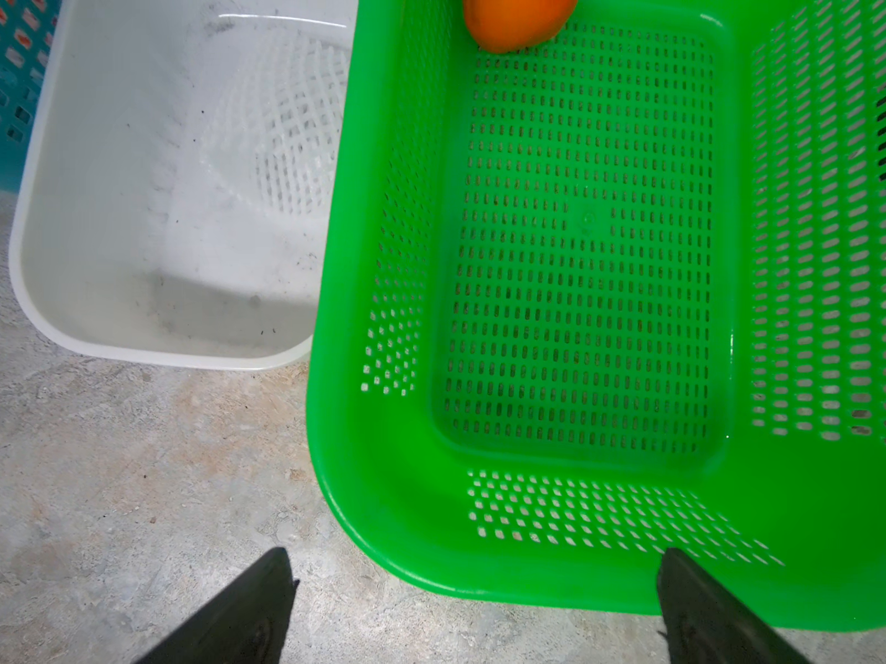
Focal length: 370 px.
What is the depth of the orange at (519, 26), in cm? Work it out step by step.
Actual size: about 5.9 cm
Edge pixels: (467, 26), (562, 26)
Size in pixels = 562 - 467 = 95 px
Distance from the camera = focal length * actual size / size in pixels = 370 * 5.9 / 95 = 23.0 cm
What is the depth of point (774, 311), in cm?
22.0
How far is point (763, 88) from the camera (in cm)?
24.3
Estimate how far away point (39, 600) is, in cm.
22.0
